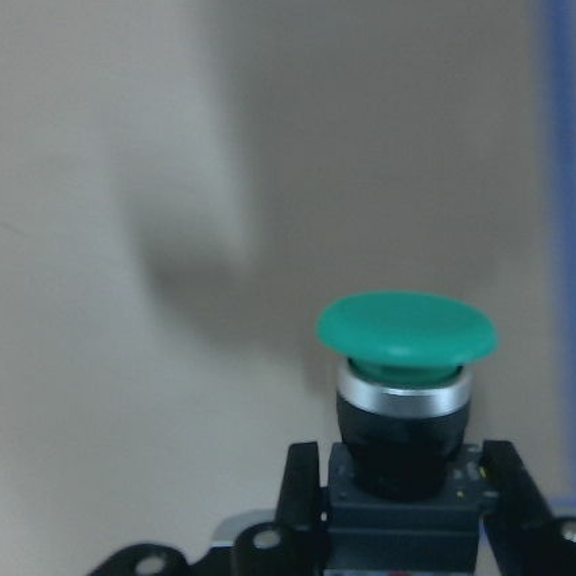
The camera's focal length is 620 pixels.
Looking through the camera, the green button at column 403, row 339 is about 5.2 inches away.
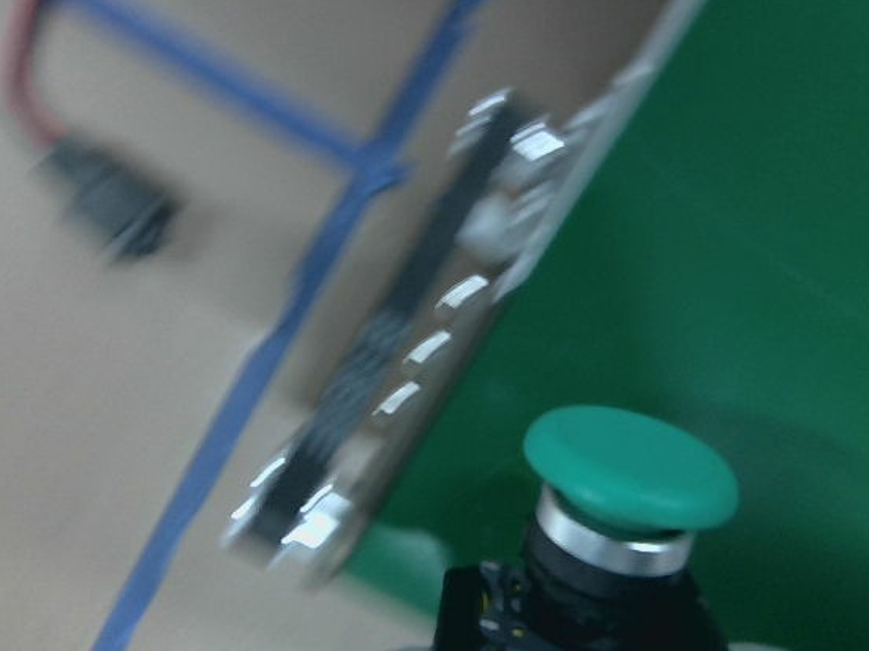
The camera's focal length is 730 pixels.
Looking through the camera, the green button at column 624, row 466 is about 5.1 inches away.
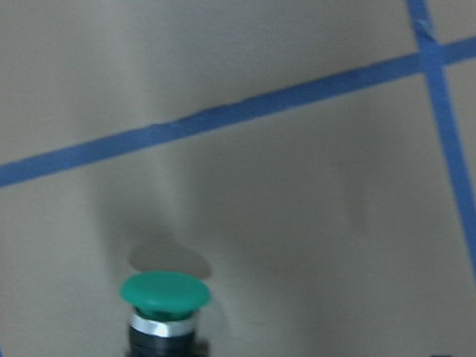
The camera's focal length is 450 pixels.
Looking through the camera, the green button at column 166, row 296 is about 7.3 inches away.
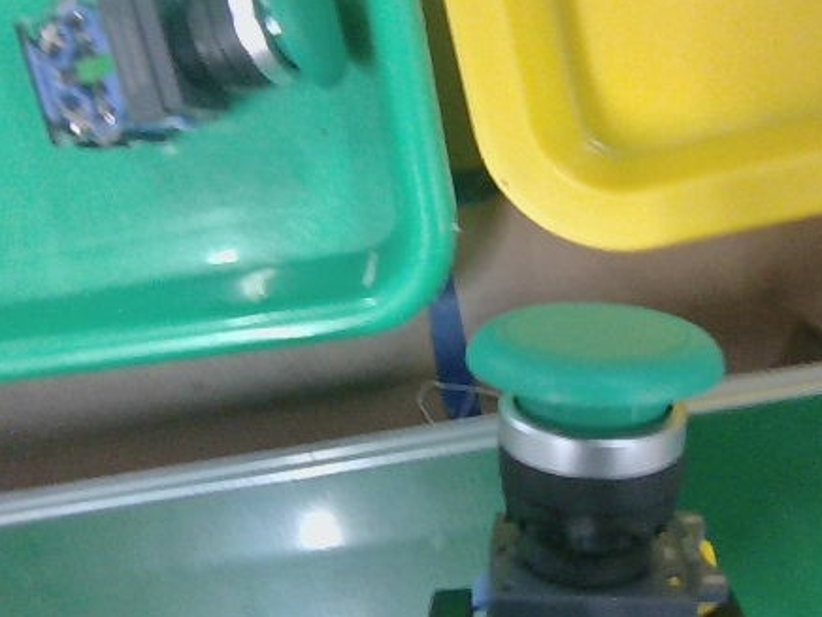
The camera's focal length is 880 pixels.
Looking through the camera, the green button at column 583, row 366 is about 5.0 inches away.
